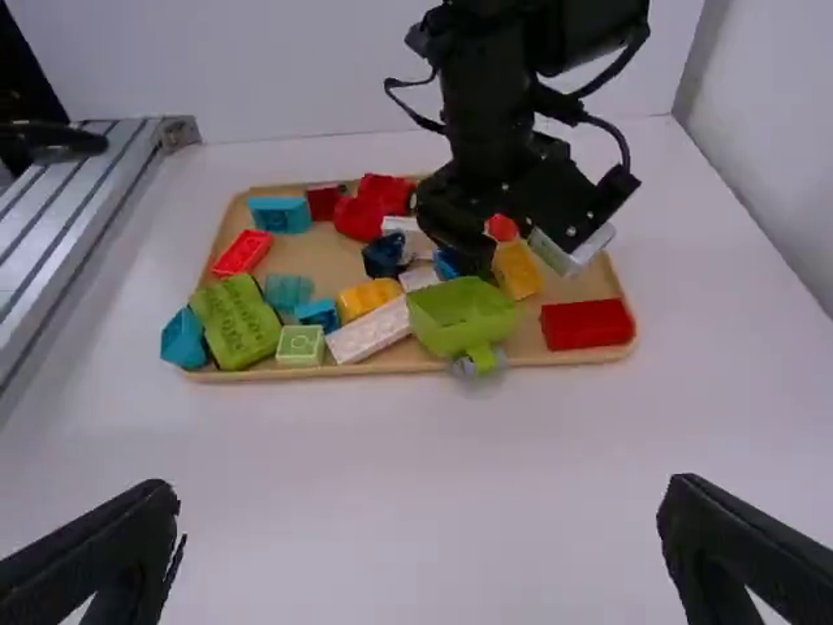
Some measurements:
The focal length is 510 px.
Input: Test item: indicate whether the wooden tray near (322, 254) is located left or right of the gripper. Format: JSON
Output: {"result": "left"}
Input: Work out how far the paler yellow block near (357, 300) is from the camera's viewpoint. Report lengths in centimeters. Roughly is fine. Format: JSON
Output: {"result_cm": 43}
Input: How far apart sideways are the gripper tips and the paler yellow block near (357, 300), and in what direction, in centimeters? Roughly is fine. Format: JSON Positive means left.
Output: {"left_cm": 5}
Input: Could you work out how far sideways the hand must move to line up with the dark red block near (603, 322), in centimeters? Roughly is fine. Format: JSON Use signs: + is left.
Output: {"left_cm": -14}
